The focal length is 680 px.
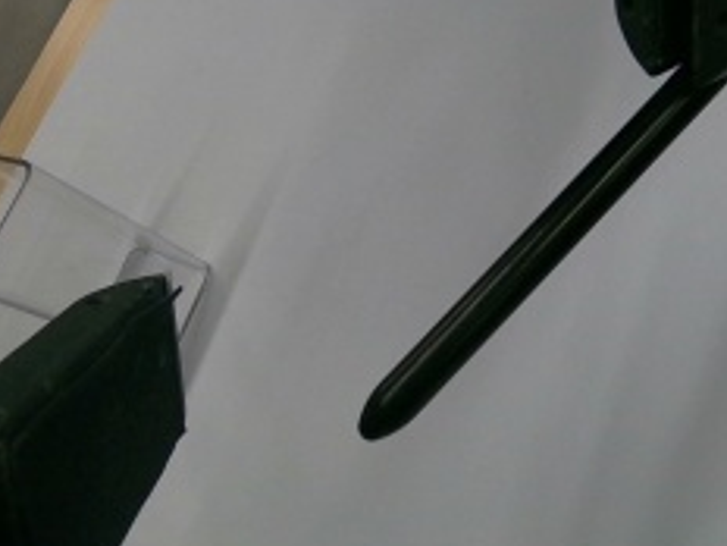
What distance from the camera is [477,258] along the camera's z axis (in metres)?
0.22

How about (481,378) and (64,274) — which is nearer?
(481,378)

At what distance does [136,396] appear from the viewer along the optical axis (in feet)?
0.28

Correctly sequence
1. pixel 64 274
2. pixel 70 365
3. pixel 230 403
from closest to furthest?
pixel 70 365 < pixel 64 274 < pixel 230 403

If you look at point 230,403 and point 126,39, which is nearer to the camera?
point 230,403

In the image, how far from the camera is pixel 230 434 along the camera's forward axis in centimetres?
25.1

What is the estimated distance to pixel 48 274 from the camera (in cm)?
23.1

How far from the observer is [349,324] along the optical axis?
0.791ft

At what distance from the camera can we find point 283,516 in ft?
0.74

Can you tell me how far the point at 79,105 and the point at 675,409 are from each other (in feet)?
1.17

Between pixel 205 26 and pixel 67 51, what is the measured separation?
0.17 m

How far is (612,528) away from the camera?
0.566ft

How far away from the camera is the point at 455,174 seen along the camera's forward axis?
0.24 meters

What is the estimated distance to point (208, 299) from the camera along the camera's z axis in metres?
0.28

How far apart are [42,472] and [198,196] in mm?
255

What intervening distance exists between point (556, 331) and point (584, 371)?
1.5cm

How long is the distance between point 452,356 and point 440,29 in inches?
8.02

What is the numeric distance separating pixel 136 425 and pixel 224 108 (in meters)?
0.26

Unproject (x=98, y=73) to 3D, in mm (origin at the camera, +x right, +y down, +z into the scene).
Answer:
(-153, -115, 401)

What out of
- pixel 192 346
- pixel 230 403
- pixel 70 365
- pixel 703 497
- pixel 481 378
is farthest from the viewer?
pixel 192 346

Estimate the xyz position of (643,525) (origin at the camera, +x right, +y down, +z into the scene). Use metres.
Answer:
(0.071, 0.064, 0.169)

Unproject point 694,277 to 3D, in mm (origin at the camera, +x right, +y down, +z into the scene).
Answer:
(92, 1, 185)

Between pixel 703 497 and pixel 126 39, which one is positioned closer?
pixel 703 497
